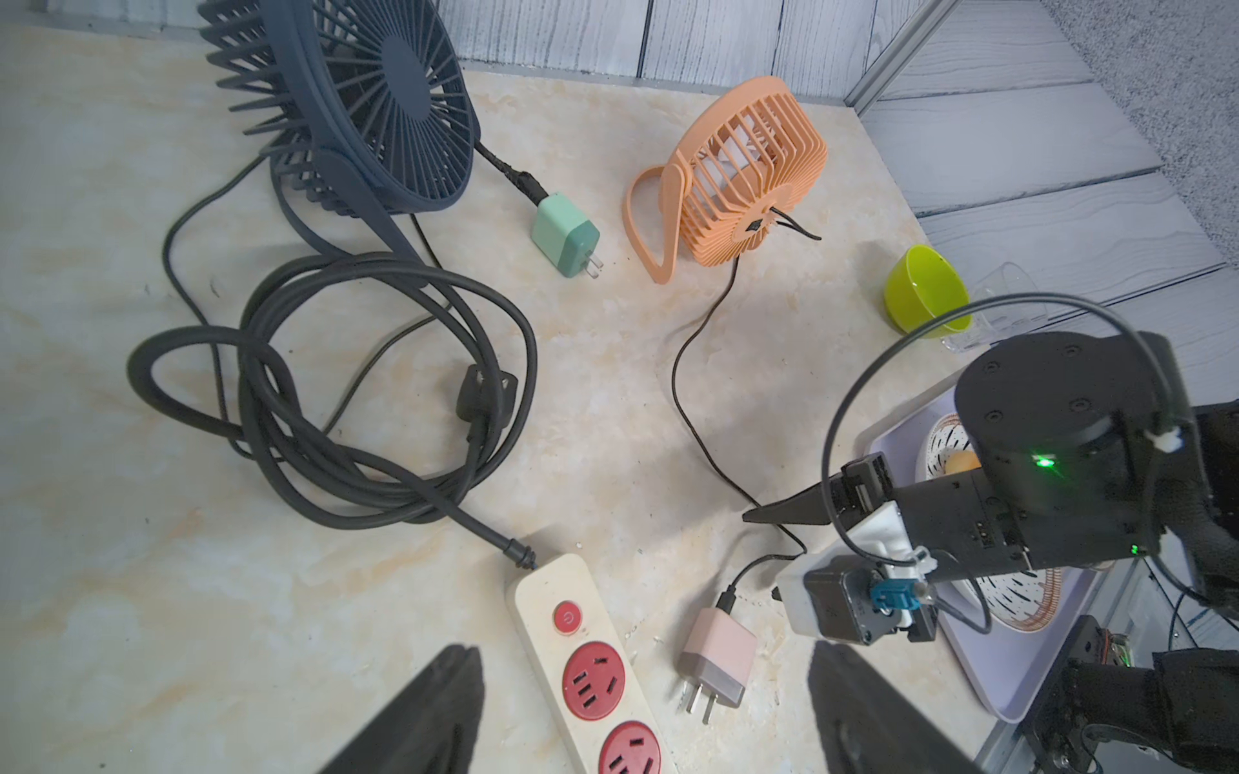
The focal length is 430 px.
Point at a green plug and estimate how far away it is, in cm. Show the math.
Position in the image: (565, 235)
Edges: (547, 257), (589, 220)
Size in the image = sqrt((589 - 547)**2 + (257 - 220)**2) = 56 px
Real size ~ 4.3 cm
Depth = focal length * real size / size in the image = 430 * 4.3 / 56 = 33.0 cm
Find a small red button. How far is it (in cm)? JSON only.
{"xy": [565, 611], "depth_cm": 24.5}
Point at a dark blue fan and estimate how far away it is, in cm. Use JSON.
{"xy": [355, 68], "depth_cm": 22.0}
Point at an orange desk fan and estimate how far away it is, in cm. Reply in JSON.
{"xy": [742, 170], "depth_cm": 32.3}
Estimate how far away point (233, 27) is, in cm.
18.5
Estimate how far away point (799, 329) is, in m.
0.455
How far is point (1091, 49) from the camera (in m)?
0.516
